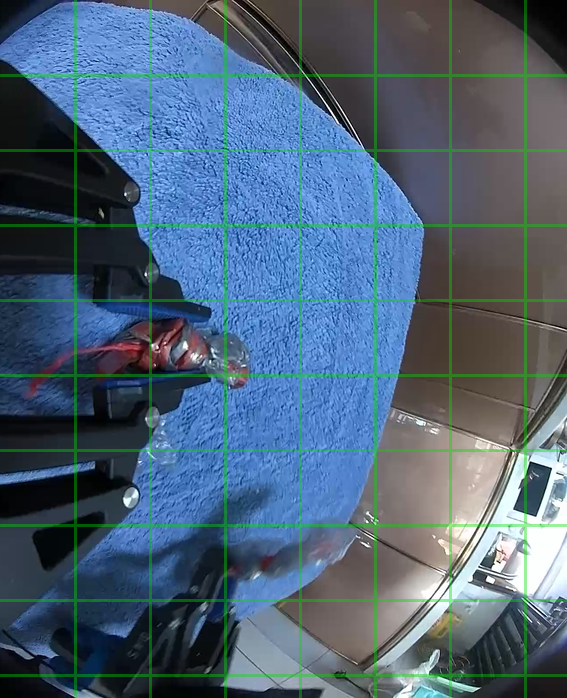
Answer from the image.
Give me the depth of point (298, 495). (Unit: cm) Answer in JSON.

{"answer_cm": 22.0}

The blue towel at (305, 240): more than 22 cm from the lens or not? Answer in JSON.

{"answer": false}

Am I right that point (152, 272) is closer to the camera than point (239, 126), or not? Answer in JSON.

{"answer": true}

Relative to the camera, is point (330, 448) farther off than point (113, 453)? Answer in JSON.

{"answer": true}

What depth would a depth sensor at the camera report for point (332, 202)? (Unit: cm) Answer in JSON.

{"answer_cm": 17.7}

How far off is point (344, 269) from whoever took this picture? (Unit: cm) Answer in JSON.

{"answer_cm": 19.8}

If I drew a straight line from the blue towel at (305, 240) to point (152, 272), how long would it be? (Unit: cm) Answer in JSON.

{"answer_cm": 11.7}

